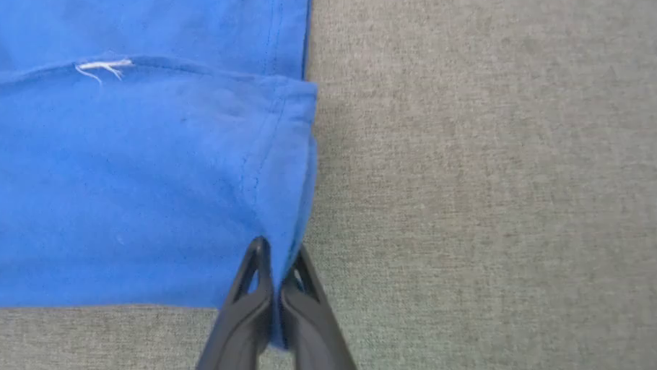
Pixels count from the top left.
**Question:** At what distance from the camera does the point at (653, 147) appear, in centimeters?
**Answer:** 16.7

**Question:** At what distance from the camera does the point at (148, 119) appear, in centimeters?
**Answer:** 13.2

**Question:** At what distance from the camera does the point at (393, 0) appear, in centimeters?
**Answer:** 18.7

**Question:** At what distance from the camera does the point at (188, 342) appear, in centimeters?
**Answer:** 14.1

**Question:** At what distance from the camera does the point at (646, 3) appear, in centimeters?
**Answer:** 19.1

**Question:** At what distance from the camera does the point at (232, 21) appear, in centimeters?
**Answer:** 17.6

